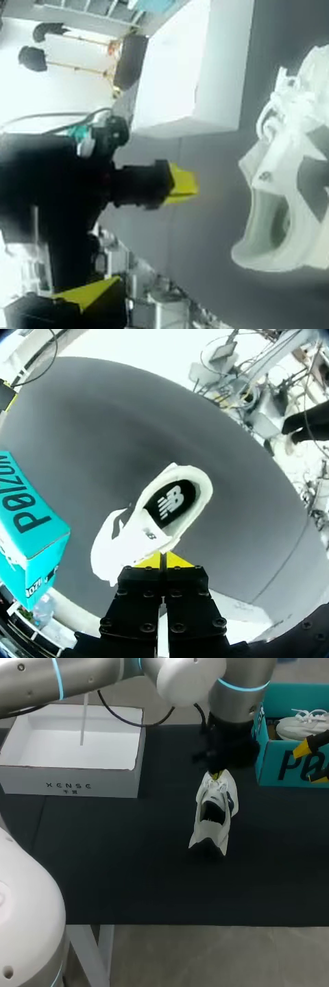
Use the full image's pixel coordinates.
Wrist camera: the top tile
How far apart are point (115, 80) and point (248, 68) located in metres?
1.122

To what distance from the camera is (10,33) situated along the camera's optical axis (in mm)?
4203

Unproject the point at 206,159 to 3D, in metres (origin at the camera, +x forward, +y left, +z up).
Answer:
(0.641, -0.090, 0.011)

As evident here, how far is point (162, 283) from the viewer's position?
2.400m

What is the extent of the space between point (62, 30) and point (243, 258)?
4931 mm

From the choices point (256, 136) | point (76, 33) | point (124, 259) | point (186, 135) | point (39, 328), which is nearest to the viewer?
point (39, 328)

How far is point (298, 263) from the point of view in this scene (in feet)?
1.008

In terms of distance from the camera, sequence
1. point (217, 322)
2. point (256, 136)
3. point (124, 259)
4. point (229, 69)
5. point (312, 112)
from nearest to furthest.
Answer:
point (312, 112) < point (256, 136) < point (229, 69) < point (217, 322) < point (124, 259)

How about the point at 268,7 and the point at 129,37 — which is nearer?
the point at 268,7

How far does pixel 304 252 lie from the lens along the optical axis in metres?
0.305

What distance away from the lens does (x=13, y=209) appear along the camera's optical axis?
7.43 inches

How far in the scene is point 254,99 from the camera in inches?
20.13

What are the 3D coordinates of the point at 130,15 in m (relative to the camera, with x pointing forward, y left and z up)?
(4.688, 0.682, 2.503)

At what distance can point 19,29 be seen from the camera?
4.250m

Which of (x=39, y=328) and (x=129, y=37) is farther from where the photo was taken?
(x=129, y=37)

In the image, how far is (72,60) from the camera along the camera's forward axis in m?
4.519

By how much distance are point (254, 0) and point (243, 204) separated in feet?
1.374

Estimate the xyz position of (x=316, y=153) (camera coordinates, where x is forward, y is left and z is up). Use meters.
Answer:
(0.306, -0.169, 0.013)

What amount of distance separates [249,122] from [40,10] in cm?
506.9

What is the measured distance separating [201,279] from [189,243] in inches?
3.57

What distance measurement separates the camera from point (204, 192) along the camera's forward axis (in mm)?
635

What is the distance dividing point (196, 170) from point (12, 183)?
20.45 inches
